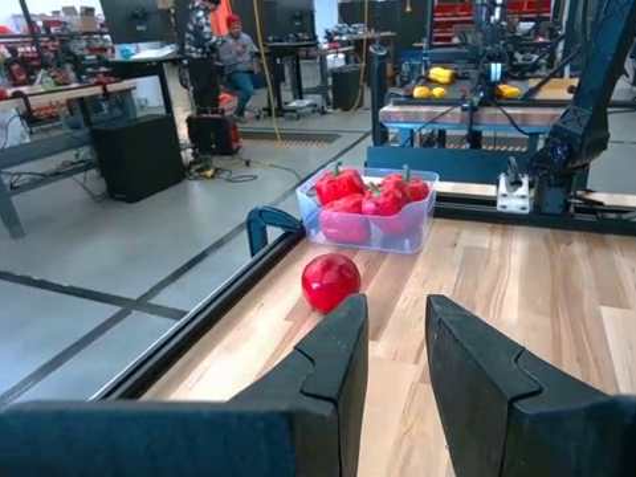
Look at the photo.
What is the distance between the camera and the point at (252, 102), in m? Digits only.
5.60

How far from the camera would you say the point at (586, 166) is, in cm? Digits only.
59

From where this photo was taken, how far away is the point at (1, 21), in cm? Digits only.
392

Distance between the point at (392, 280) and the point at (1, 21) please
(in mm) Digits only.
4747

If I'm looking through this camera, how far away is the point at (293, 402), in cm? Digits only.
6

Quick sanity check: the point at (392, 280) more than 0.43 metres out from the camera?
yes

